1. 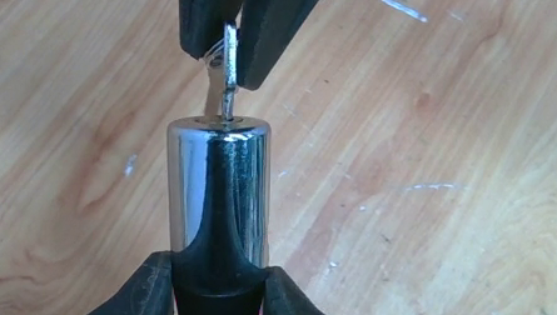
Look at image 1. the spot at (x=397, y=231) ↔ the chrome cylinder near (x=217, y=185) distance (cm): 14.8
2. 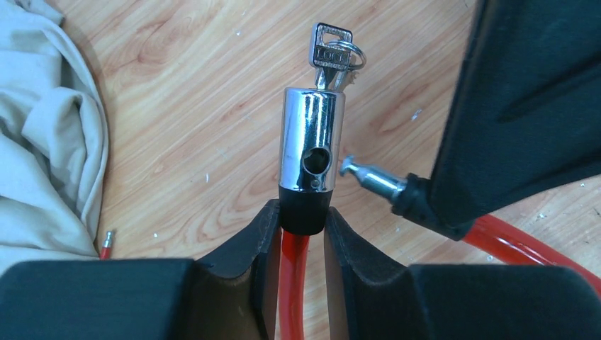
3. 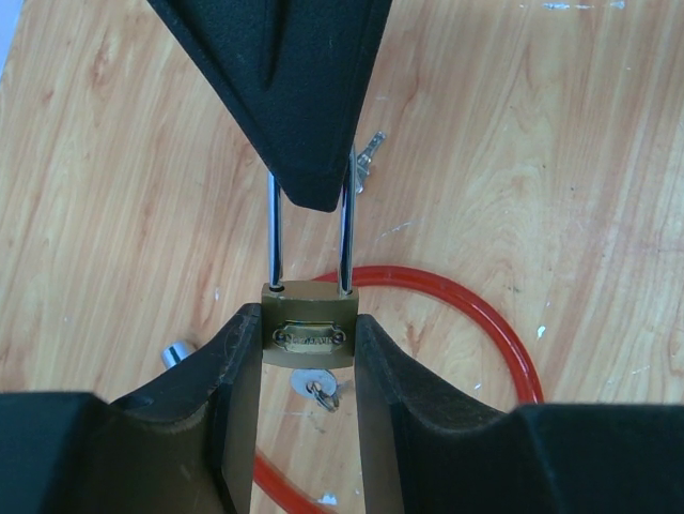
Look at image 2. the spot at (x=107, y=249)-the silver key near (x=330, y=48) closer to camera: silver key near (x=330, y=48)
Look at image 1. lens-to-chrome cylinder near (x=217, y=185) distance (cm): 12.5
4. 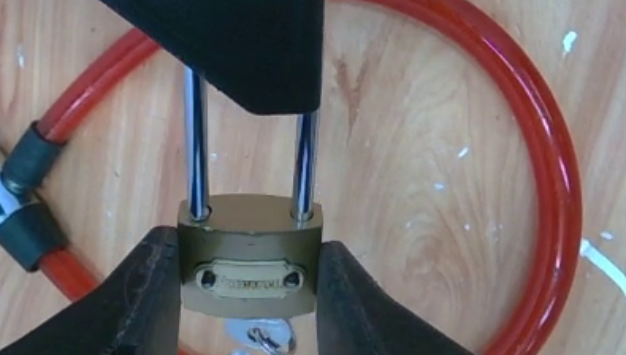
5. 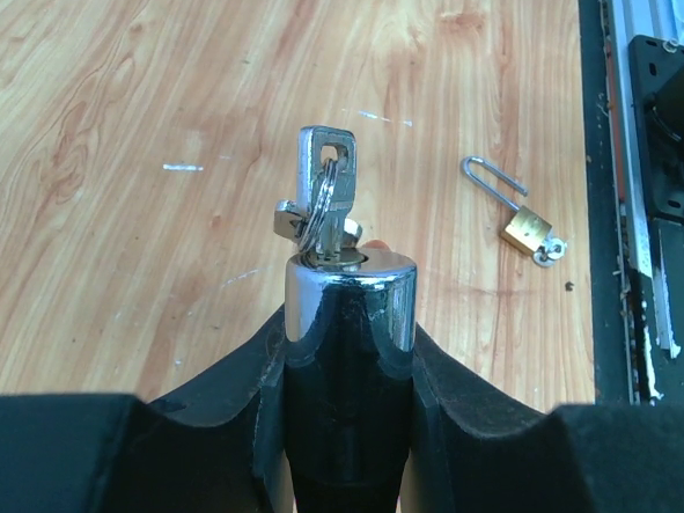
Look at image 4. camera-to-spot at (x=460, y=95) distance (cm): 22.8
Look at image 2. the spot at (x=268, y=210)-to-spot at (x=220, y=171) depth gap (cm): 11.2
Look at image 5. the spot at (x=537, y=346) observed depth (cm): 32.2
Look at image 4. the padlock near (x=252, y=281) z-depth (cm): 14.1
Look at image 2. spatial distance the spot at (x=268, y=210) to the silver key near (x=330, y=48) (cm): 7.1
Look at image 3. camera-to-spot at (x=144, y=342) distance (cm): 35.8
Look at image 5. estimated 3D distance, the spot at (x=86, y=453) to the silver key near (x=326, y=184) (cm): 6.5
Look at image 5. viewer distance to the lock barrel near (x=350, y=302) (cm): 8.4
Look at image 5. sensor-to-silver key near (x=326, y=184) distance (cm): 9.1
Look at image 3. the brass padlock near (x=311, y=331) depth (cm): 14.0
